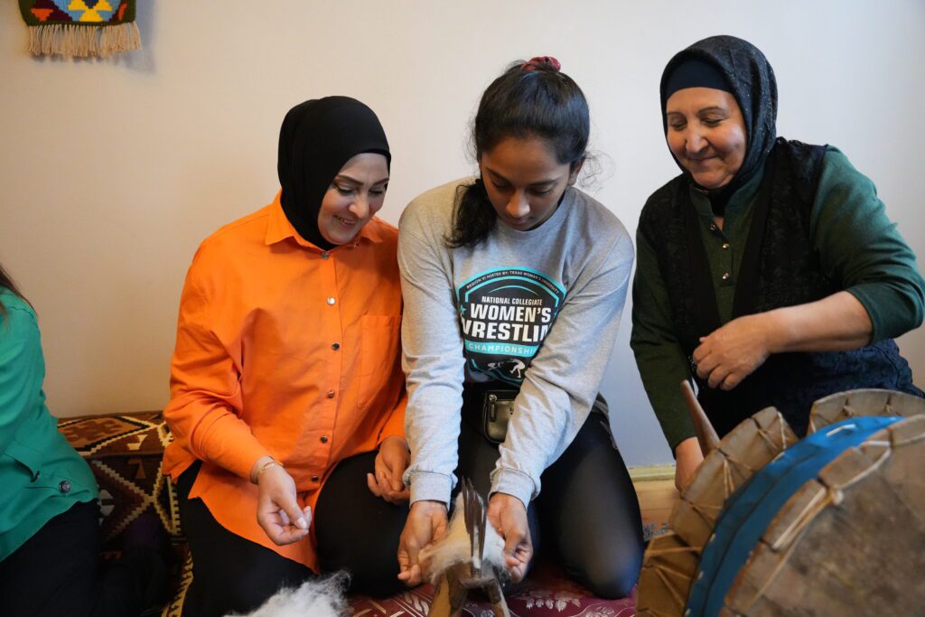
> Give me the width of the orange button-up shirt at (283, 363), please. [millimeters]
475mm
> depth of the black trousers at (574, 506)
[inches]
64.4in
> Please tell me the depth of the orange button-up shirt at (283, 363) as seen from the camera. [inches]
63.7in
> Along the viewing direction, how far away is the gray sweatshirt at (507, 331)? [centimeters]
161.3cm
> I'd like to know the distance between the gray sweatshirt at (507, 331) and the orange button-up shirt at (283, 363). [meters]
0.363m
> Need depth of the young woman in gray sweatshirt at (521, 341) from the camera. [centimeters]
161.6cm
